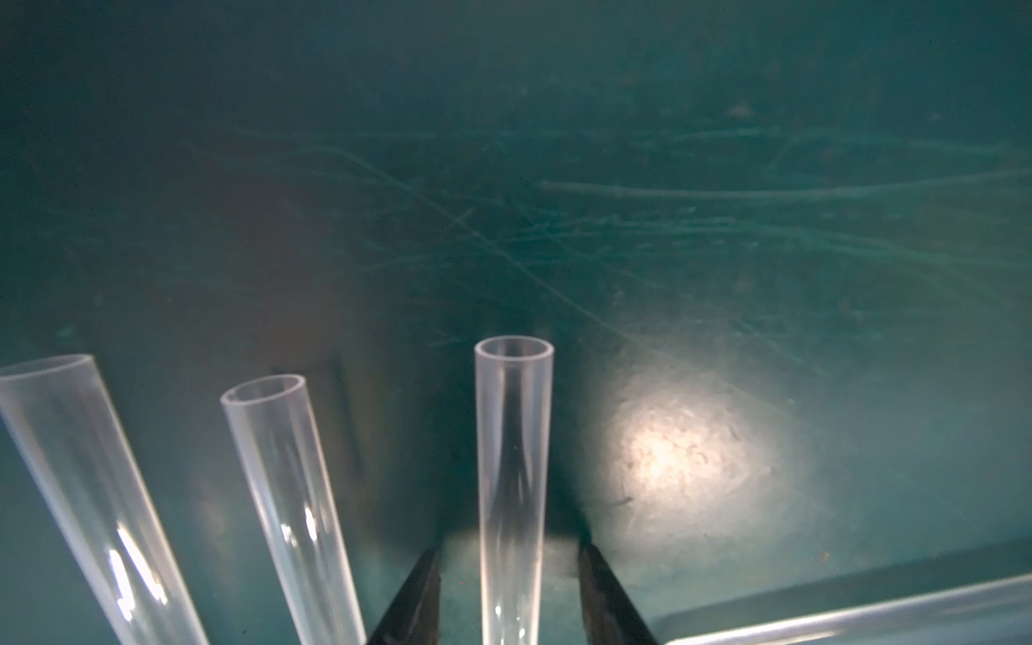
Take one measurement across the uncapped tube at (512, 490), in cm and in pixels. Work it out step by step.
Actual size ≈ 1.6 cm
Edges: (478, 490), (546, 490)
Size in pixels = 546 - 478 = 68 px
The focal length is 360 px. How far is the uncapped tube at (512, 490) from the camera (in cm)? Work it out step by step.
Distance from the camera = focal length * actual size / size in pixels = 360 * 1.6 / 68 = 8.5 cm
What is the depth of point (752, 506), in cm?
8.7
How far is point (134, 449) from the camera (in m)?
0.09
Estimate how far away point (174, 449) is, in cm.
9.2
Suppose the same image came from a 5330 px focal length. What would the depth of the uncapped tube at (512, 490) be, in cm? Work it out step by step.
Distance from the camera = focal length * actual size / size in pixels = 5330 * 1.6 / 68 = 125.4 cm
